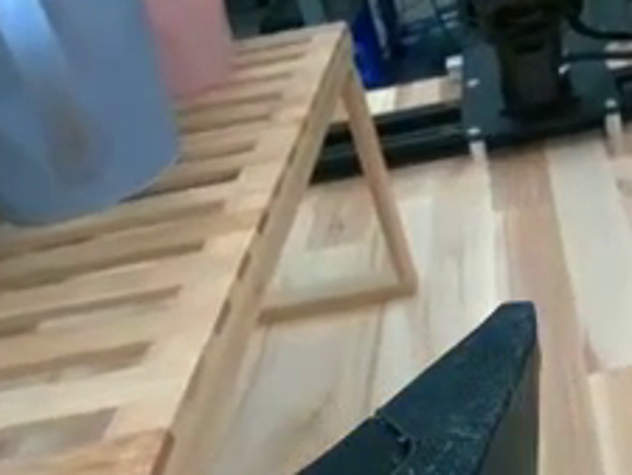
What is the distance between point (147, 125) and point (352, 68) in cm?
16.3

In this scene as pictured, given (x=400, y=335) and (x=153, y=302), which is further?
(x=400, y=335)

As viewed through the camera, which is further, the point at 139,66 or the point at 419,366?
the point at 419,366

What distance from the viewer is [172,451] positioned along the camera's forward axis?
0.728ft

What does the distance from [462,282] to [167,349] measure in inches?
12.74

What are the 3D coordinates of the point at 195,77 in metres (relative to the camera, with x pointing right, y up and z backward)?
(-0.053, 0.075, -0.448)

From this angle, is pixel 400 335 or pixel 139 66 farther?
pixel 400 335

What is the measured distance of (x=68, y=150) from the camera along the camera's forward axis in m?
0.33

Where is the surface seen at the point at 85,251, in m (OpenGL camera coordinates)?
(-0.072, -0.004, -0.329)

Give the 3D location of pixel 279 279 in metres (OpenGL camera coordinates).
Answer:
(-0.020, -0.027, -0.624)

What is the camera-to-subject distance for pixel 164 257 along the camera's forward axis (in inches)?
12.10

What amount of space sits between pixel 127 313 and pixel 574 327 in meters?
0.28

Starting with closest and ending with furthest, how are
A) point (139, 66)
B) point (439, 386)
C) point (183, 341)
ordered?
point (439, 386), point (183, 341), point (139, 66)

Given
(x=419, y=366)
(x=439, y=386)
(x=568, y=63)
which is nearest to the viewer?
(x=439, y=386)

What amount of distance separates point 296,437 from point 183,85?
18.2 cm

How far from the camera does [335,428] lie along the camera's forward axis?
47.6cm

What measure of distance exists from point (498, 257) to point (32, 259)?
0.31 meters

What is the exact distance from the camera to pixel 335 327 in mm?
558

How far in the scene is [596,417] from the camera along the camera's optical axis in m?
0.42

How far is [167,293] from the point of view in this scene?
11.21 inches

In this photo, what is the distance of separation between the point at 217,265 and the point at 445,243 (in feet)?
1.09

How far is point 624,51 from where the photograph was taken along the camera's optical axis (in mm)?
686

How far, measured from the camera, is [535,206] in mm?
610
